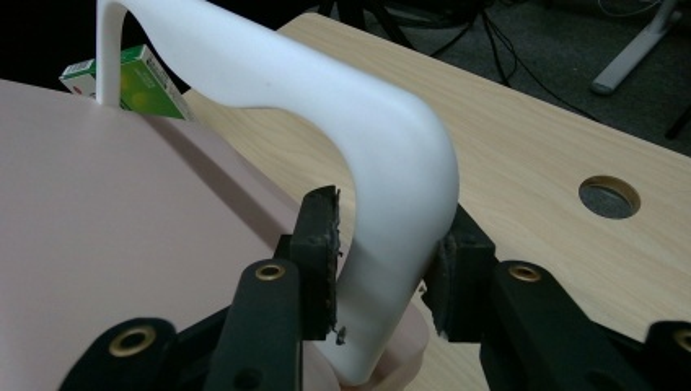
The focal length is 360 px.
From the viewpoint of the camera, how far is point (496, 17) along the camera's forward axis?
1544 millimetres

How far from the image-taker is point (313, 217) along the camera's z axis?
86 mm

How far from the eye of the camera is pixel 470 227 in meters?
0.082

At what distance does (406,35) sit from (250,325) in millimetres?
1728

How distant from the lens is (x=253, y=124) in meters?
0.484

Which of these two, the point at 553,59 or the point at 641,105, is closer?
the point at 641,105

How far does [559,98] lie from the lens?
122.5cm

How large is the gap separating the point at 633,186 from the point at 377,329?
0.358 metres

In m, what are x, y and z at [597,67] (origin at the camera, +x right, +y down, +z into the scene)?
(0.911, -0.460, 1.269)

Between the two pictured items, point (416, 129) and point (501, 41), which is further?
point (501, 41)

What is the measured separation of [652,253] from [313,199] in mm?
338

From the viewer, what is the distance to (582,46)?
4.401 feet

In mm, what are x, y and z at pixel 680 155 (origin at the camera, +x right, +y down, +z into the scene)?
(326, -38, 342)

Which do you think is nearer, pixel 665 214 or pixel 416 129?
pixel 416 129

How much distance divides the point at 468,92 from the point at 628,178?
19.4 cm

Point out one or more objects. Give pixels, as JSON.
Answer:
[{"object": "lid", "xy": [123, 227]}, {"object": "handle", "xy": [326, 98]}]

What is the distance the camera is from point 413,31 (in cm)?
159.3

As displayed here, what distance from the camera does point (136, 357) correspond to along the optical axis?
54 millimetres
